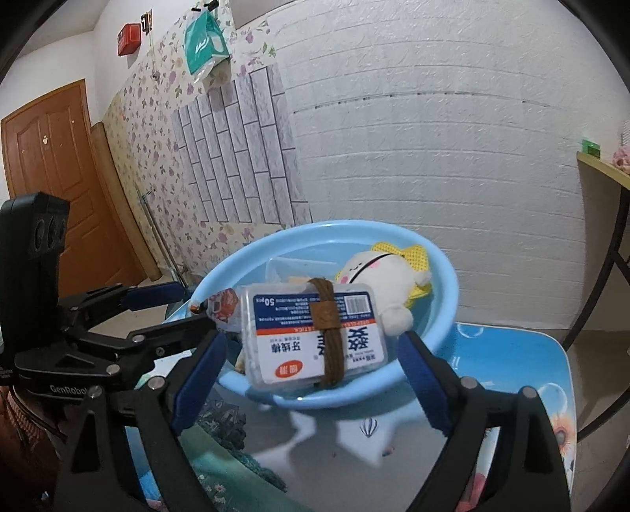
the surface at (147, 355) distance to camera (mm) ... 95
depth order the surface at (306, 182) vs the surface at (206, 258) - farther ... surface at (206, 258)
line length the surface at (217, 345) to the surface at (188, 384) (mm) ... 30
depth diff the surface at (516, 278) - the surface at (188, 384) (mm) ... 516
